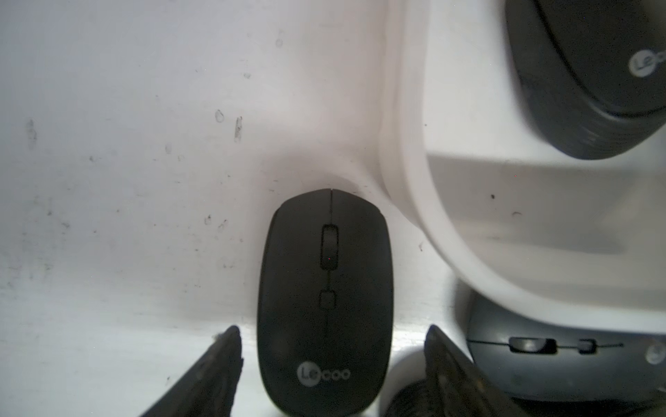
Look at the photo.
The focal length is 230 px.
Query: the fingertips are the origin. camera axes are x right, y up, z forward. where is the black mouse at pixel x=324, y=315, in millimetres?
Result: (-3, 10, -4)
